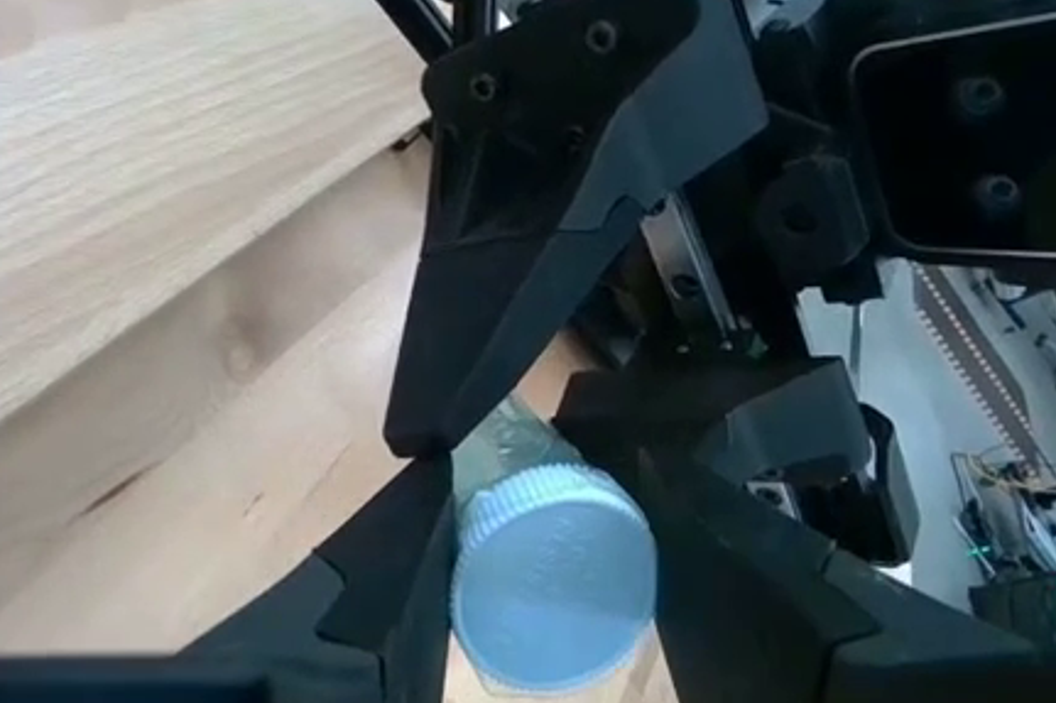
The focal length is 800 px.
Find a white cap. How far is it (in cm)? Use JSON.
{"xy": [557, 557], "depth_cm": 9.2}
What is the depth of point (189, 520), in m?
0.283
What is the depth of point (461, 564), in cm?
9.0
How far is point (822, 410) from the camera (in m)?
0.151
